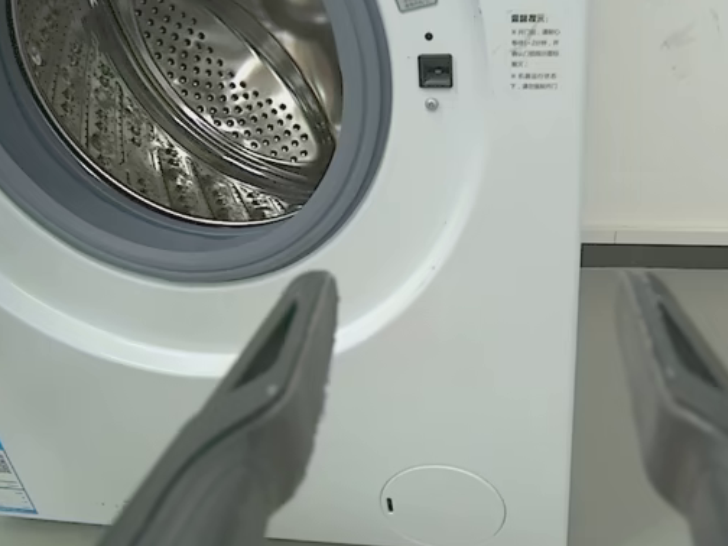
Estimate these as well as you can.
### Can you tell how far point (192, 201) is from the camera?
approx. 33.4 inches

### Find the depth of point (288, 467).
approx. 3.6 inches

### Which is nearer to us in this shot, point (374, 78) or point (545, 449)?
point (374, 78)

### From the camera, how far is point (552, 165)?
approx. 17.9 inches

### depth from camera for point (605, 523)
approx. 28.1 inches

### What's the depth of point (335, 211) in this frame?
approx. 20.9 inches

